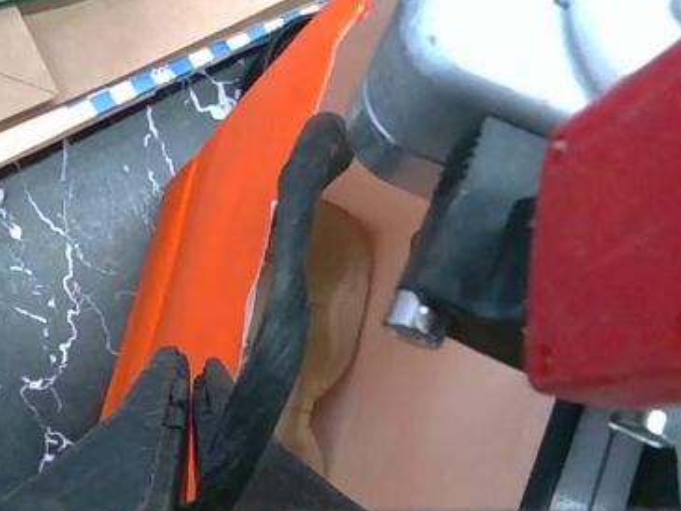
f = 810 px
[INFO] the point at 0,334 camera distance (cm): 39.6
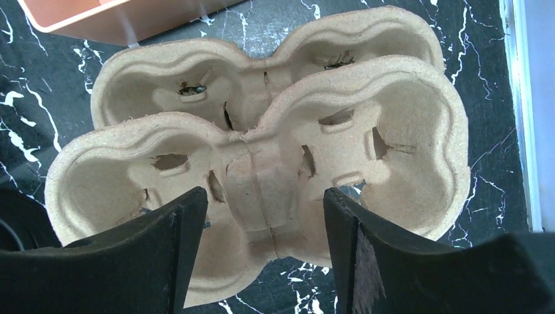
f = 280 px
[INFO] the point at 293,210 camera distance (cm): 14.6
